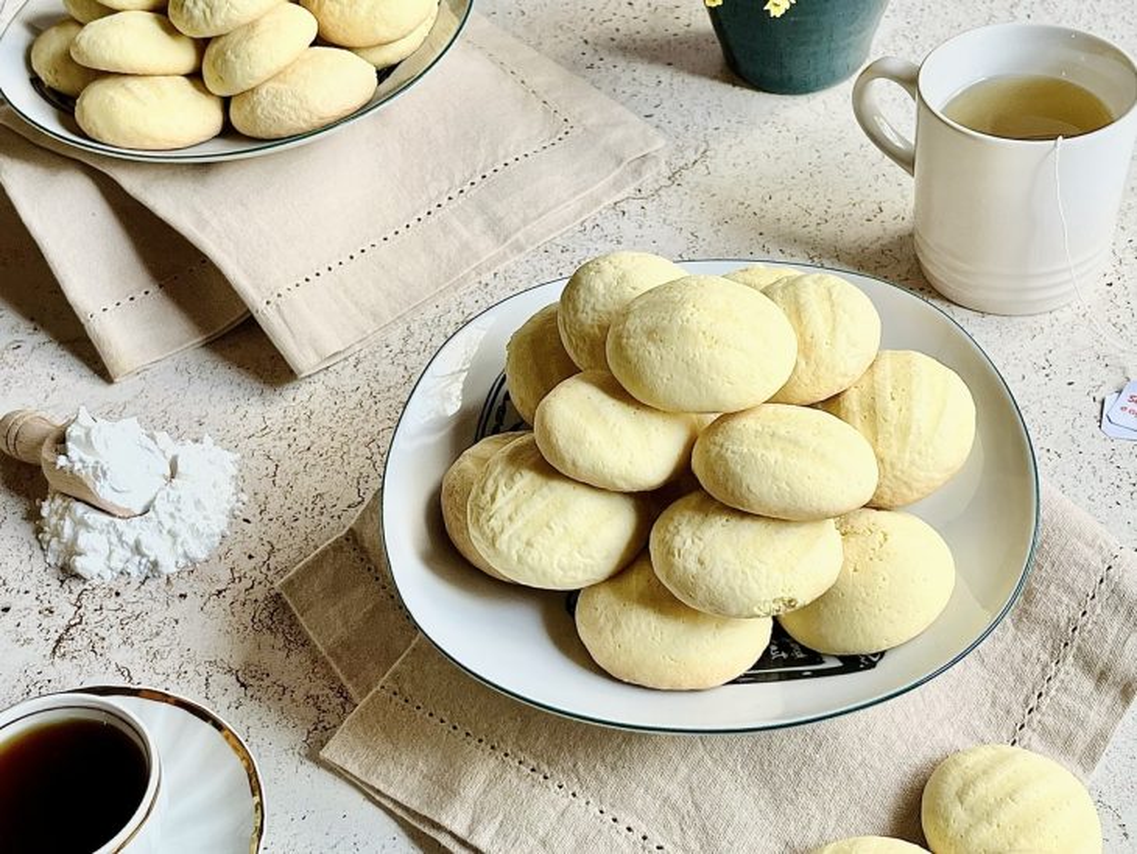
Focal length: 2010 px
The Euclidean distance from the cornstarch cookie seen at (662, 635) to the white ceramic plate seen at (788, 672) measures 5cm.
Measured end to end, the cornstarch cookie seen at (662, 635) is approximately 6cm.
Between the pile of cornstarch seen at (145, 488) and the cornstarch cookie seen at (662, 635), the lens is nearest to the cornstarch cookie.
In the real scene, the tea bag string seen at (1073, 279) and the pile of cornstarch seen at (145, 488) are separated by 39cm, point to point.
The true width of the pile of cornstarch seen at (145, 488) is 8cm.
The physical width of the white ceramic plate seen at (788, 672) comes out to 22cm.
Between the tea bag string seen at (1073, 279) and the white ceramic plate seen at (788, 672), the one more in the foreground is the white ceramic plate.
